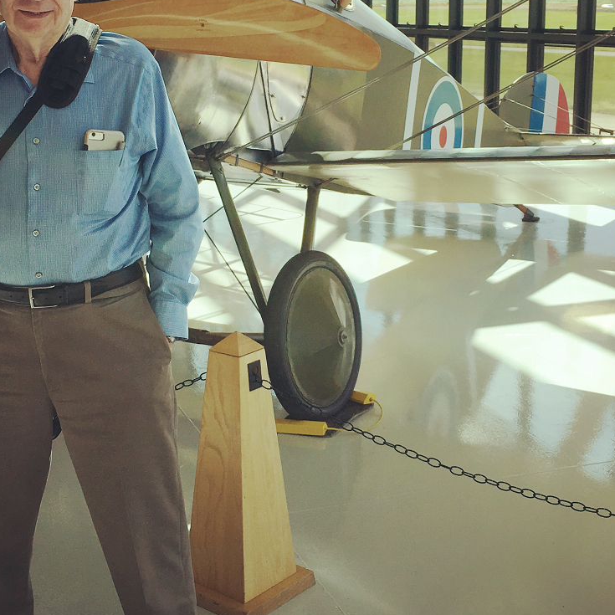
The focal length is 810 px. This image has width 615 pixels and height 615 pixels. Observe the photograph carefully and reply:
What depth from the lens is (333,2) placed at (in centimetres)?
425

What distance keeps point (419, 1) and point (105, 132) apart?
12.9m

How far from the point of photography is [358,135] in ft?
15.3

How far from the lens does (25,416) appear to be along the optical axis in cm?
158

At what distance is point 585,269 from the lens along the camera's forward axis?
623 centimetres

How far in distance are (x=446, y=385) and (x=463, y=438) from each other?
0.58 m

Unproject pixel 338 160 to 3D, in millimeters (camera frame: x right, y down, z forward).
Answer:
(141, -673, 3671)

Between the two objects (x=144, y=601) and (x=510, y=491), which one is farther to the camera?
(x=510, y=491)

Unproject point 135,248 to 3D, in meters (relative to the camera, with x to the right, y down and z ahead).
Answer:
(-0.34, -0.12, 1.58)

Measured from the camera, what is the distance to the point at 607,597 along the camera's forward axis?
2.46 metres

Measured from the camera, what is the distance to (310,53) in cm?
261

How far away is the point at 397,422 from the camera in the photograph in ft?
12.1

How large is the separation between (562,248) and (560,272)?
0.87m

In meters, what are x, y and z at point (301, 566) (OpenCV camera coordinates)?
(-0.02, 0.78, 2.54)

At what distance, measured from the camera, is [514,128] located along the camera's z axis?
7.19m

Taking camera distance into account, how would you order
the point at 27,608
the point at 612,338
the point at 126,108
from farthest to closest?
the point at 612,338
the point at 27,608
the point at 126,108

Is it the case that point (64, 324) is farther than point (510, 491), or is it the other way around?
point (510, 491)

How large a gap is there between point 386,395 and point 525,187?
1169 millimetres

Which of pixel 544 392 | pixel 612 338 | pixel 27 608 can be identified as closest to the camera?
pixel 27 608

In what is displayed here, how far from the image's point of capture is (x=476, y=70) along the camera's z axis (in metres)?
13.4

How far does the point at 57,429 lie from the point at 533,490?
1.93 metres

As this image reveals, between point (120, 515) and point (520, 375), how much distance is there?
2977mm

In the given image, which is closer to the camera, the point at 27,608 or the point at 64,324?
the point at 64,324
